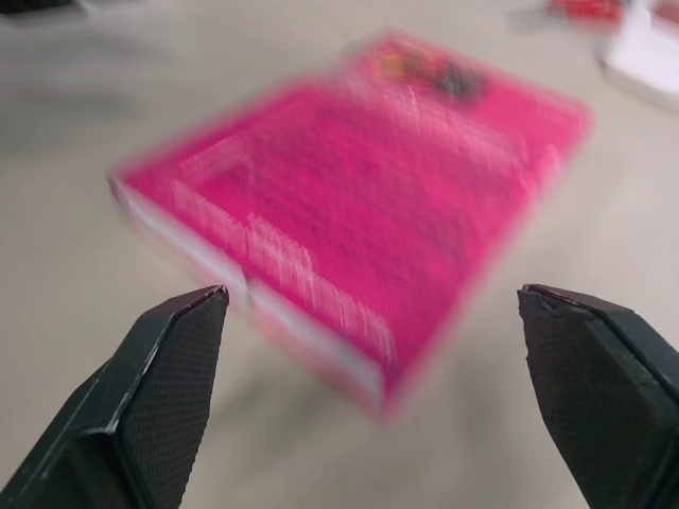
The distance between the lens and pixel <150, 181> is 18.1 centimetres.
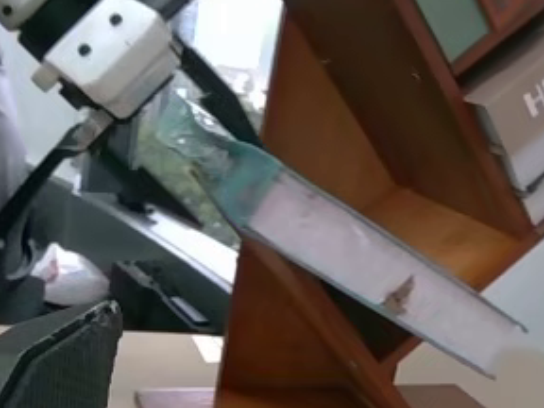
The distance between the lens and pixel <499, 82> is 41.8 centimetres.
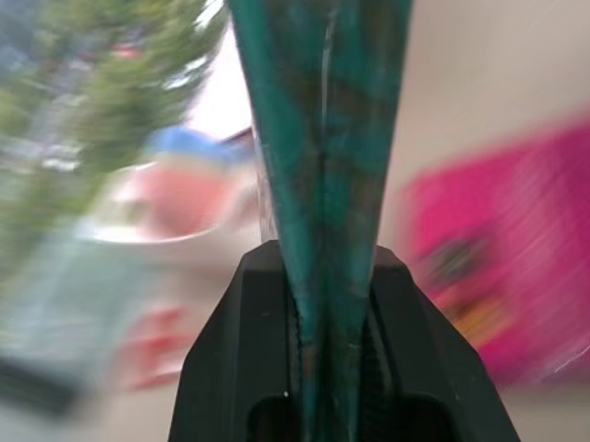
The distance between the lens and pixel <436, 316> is 7.1 centimetres.
